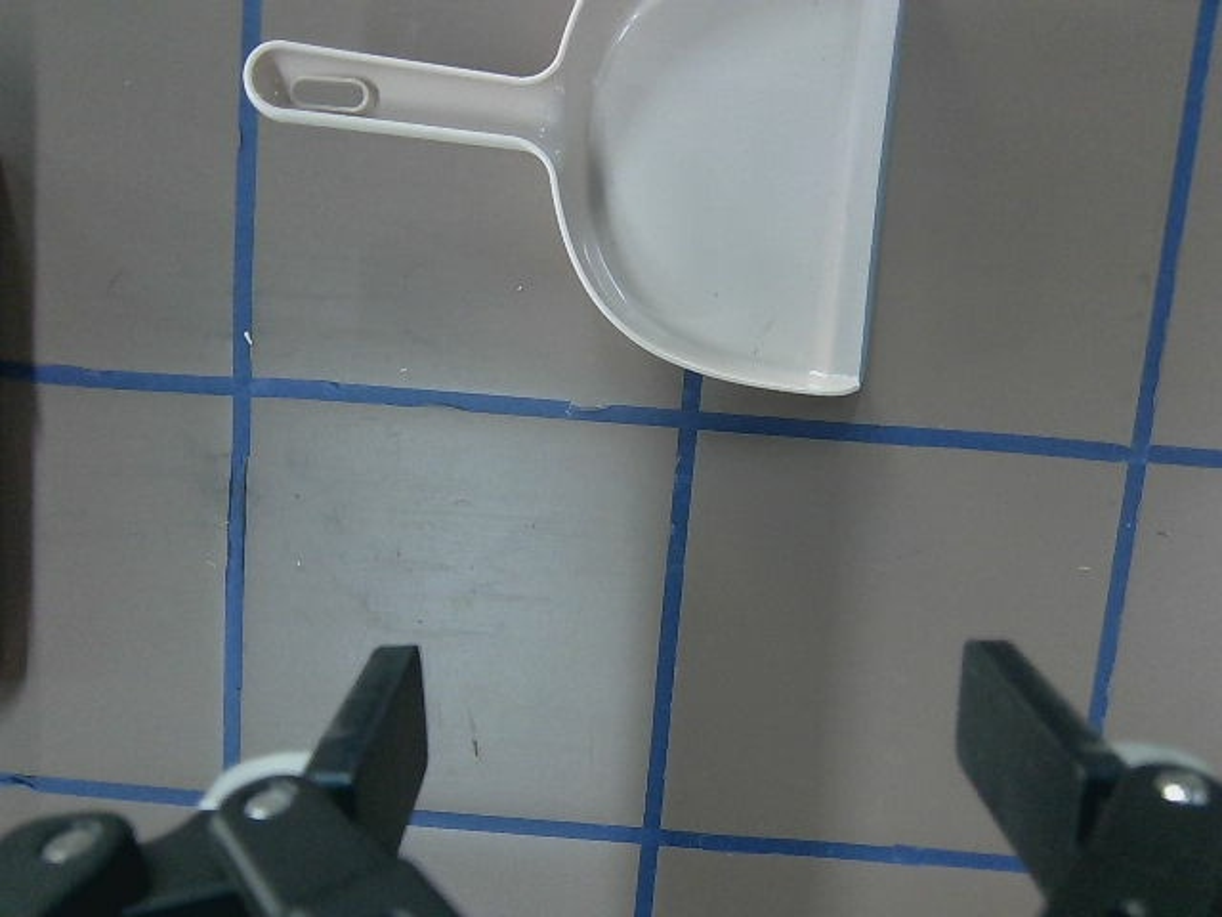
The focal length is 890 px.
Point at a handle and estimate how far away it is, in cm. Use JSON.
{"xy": [302, 85], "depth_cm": 45.7}
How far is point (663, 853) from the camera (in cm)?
50.7
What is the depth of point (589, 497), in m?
0.481
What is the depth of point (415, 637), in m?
0.492
